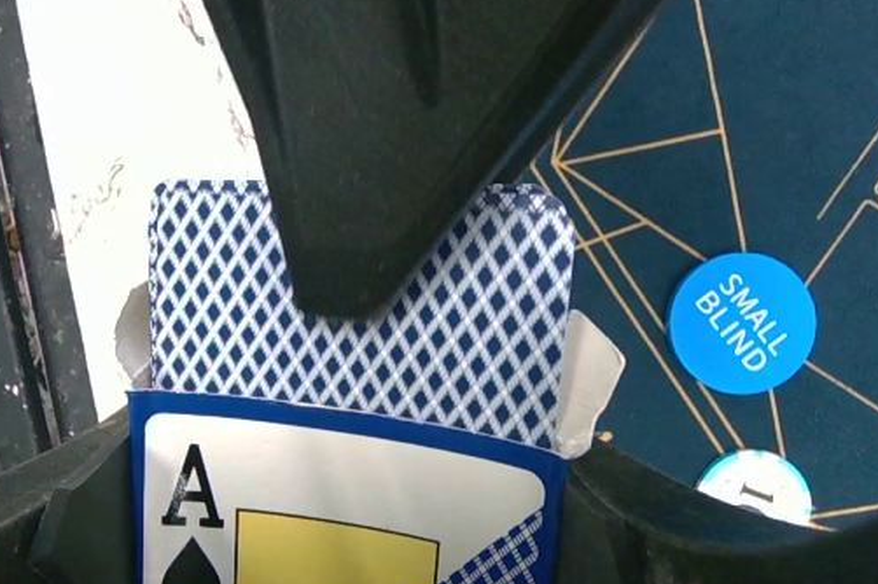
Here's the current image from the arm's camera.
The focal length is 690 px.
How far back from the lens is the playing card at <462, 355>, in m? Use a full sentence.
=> Relative to the camera, the playing card at <462, 355> sits at a depth of 0.094 metres.
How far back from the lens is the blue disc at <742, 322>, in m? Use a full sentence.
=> Relative to the camera, the blue disc at <742, 322> sits at a depth of 0.240 metres.
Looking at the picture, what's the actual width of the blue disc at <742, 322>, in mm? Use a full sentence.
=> A grasp on the blue disc at <742, 322> requires a jaw opening of about 51 millimetres.
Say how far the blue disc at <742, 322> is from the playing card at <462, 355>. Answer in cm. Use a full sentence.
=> The distance from the blue disc at <742, 322> to the playing card at <462, 355> is 18.8 centimetres.
